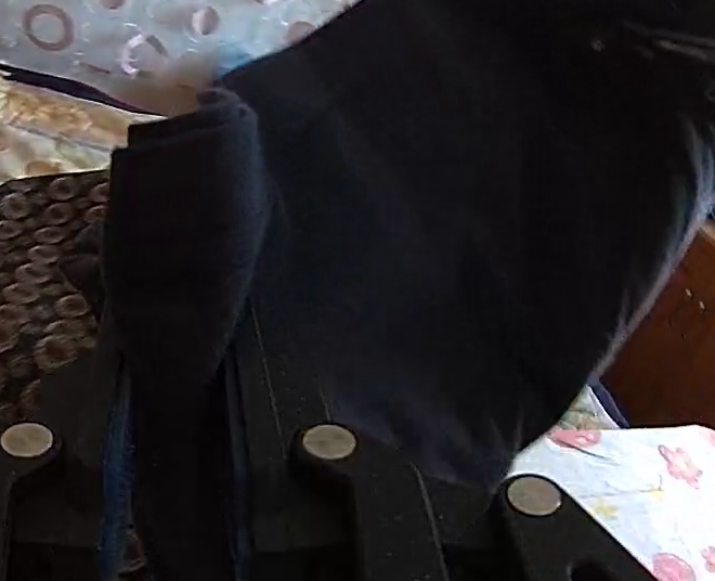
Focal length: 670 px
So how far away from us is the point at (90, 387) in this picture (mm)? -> Roughly 87 millimetres.
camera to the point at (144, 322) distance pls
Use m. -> 0.095 metres.
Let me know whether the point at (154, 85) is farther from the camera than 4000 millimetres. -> no
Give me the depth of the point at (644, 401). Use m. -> That's 1.635 metres.
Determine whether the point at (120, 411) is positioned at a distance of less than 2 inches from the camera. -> no
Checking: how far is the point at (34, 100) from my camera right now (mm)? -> It's roughly 1086 millimetres from the lens.
